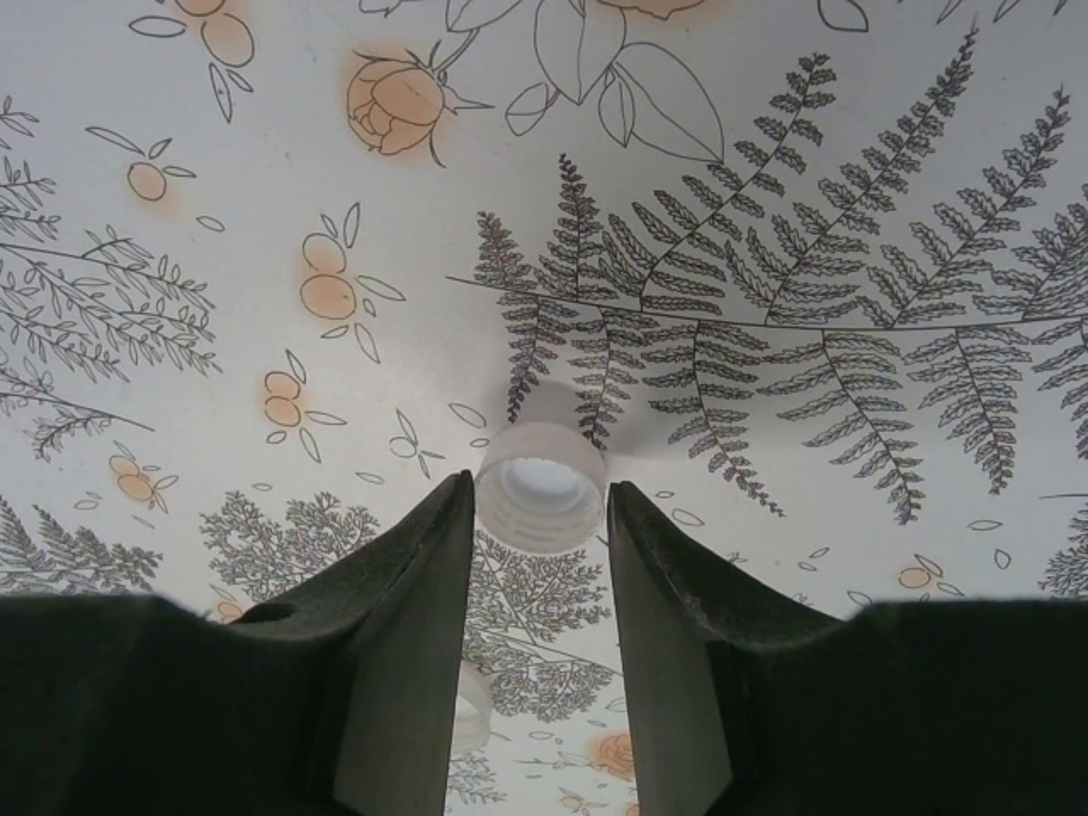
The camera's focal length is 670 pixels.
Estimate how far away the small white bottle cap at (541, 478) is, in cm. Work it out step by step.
Actual size ≈ 3.3 cm
Endpoints: (541, 422), (541, 553)
Size in pixels = 553 − 422 = 131 px
Distance = focal length × actual size / size in pixels = 670 × 3.3 / 131 = 16.9 cm
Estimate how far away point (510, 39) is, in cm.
11.4
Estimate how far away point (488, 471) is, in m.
0.156
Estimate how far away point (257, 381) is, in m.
0.163
